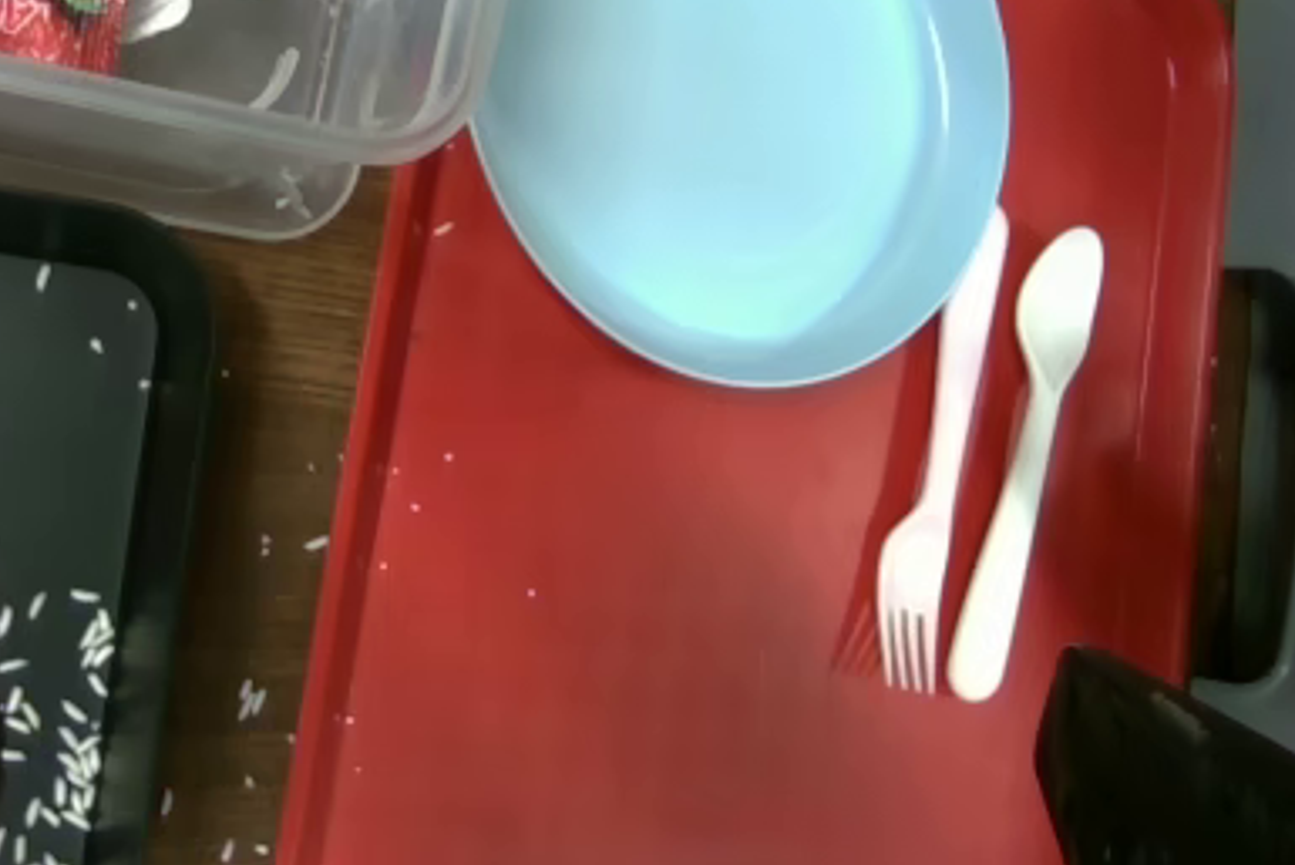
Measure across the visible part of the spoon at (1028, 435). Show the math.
Actual span ≈ 15.6 cm
Edge pixels: (974, 697), (1072, 230)
Span in pixels = sqrt((1072 - 974)^2 + (697 - 230)^2) = 477 px
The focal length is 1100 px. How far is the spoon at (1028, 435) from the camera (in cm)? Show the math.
Distance = focal length * actual span / span in pixels = 1100 * 15.6 / 477 = 36.0 cm
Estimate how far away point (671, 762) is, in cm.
31.2
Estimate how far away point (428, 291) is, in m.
0.293
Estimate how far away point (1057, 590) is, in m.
0.368
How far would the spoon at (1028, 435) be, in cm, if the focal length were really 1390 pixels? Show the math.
Distance = focal length * actual span / span in pixels = 1390 * 15.6 / 477 = 45.5 cm
